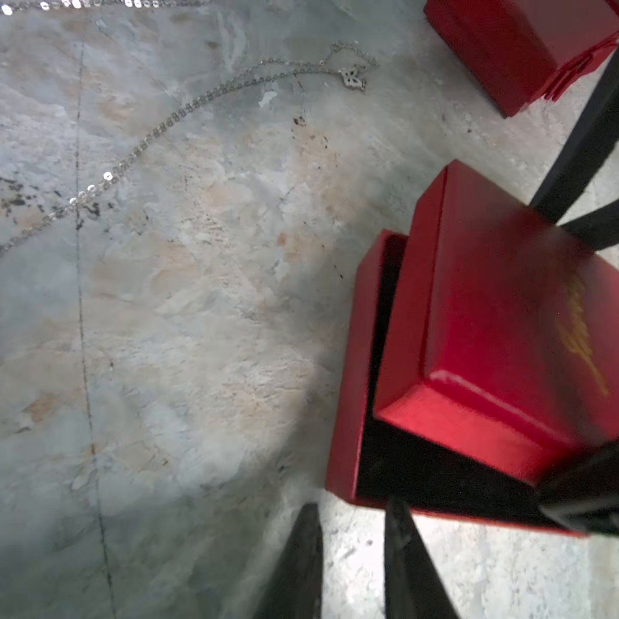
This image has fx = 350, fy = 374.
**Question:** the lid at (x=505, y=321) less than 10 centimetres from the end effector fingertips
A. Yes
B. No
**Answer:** A.

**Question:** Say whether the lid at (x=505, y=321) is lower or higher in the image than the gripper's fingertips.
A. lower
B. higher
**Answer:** B.

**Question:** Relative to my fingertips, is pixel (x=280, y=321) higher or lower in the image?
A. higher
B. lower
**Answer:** A.

